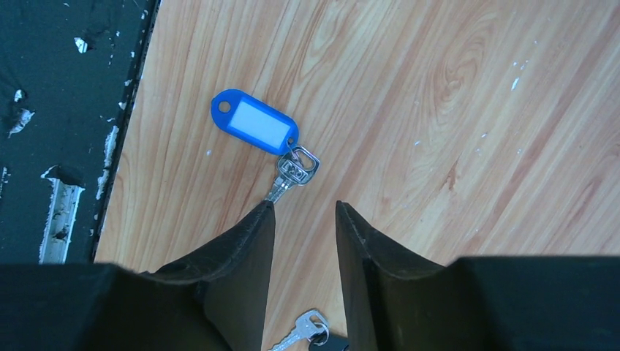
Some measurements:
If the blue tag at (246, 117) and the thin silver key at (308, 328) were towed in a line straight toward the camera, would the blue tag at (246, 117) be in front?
yes
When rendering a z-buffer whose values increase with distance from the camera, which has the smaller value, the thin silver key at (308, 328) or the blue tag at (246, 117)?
the blue tag
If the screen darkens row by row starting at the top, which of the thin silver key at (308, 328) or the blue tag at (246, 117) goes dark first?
the blue tag
